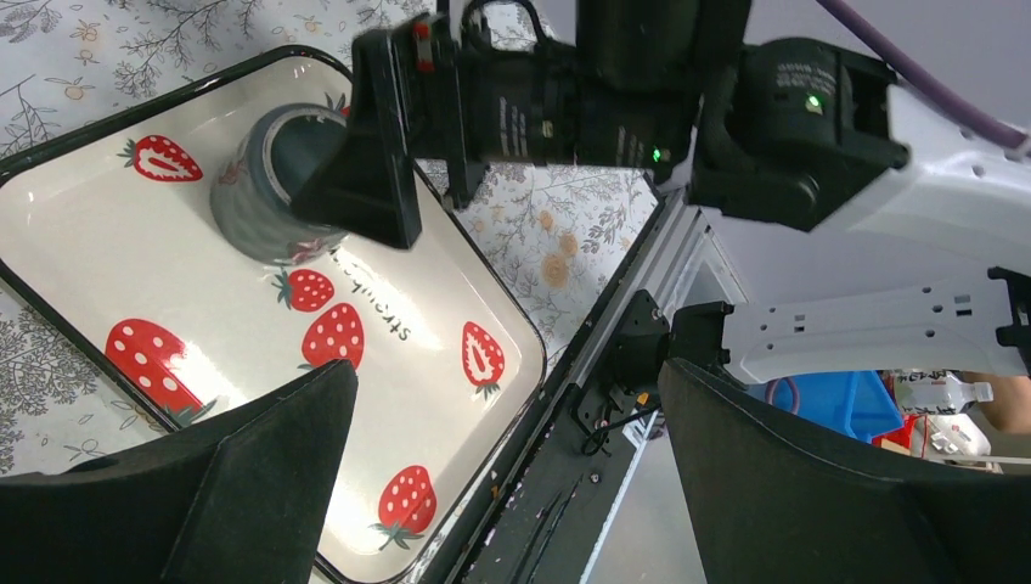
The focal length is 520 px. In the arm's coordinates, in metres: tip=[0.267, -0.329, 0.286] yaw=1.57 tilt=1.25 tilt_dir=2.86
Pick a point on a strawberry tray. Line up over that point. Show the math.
Strawberry tray: at (198, 323)
Where the gripper would land: (254, 406)
Gap right in the image ≈ -0.041 m
Gap up in the image ≈ 0.051 m
Image right, in the arm's axes = (cos(yaw), sin(yaw)) = (cos(1.57), sin(1.57)) = (0.001, 1.000)
Image up, in the arm's axes = (-sin(yaw), cos(yaw)) = (-1.000, 0.001)
Move = gap right × image right + gap up × image up = -0.041 × (0.001, 1.000) + 0.051 × (-1.000, 0.001) = (-0.051, -0.041) m
Target = tip + move = (0.267, -0.329) + (-0.051, -0.041) = (0.216, -0.370) m
Distance to move = √((-0.051)² + (-0.041)²) = 0.065 m
Lined up before the move (within 0.02 m)? 0.065 ≥ 0.02, so no
